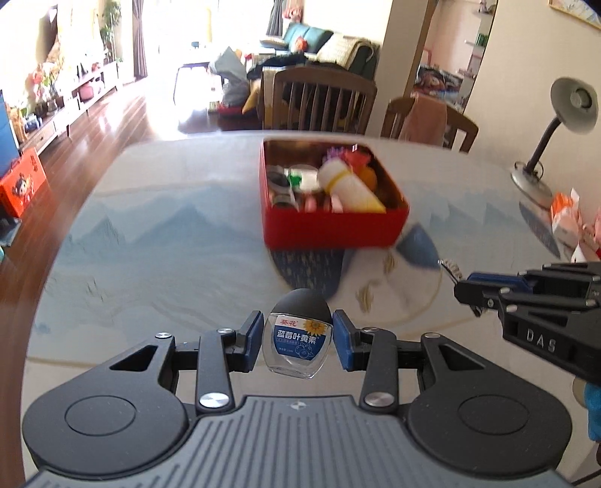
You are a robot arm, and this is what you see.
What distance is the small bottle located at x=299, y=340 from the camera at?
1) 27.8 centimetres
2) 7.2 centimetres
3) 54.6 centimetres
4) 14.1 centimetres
4
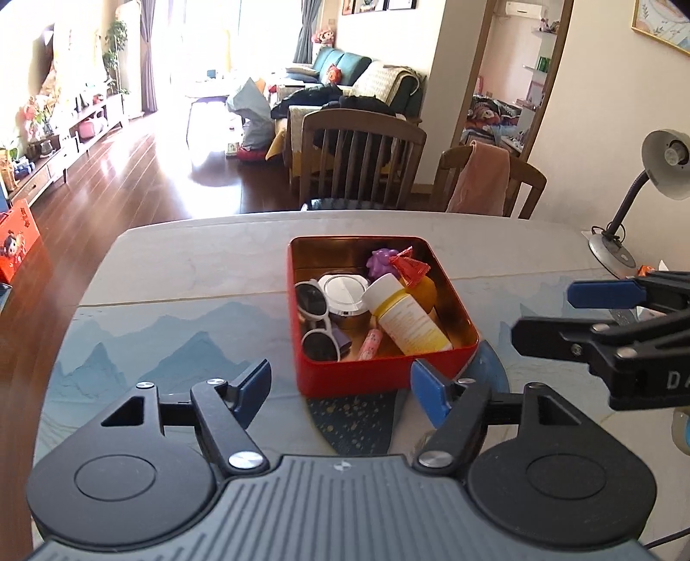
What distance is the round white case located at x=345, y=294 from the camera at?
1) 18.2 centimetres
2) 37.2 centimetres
2
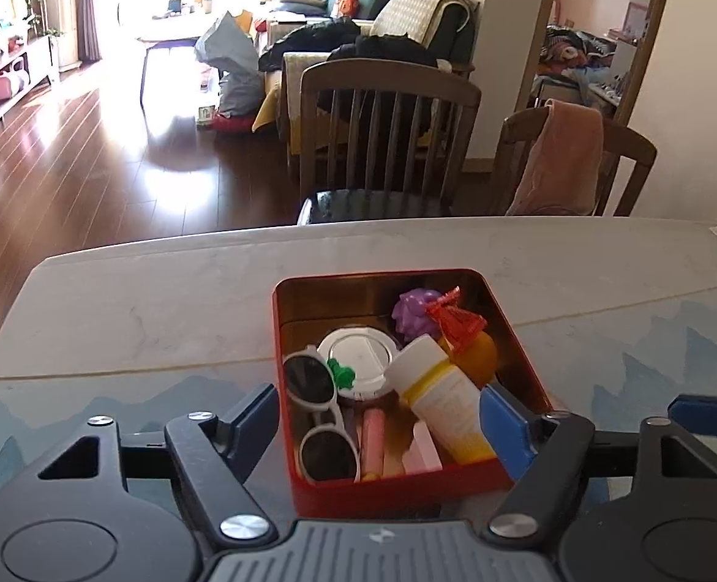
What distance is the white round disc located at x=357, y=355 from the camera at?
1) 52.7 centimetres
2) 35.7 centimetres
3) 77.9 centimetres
2
